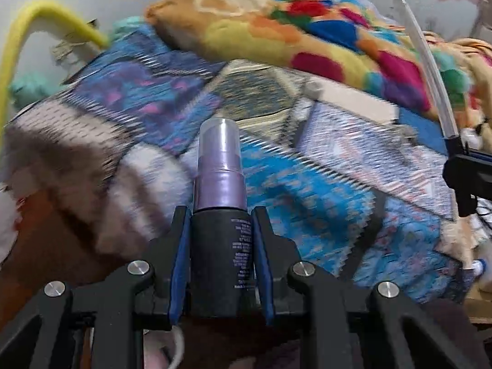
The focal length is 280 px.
Quick check: width of the purple cap seen at (220, 179), in cm?
~1.9 cm
Depth of the purple cap seen at (220, 179) from the viewer, in cm?
~11.4 cm
Give the depth of the yellow tube seen at (38, 8) relative to the camera. Answer in cm.
~82.3 cm
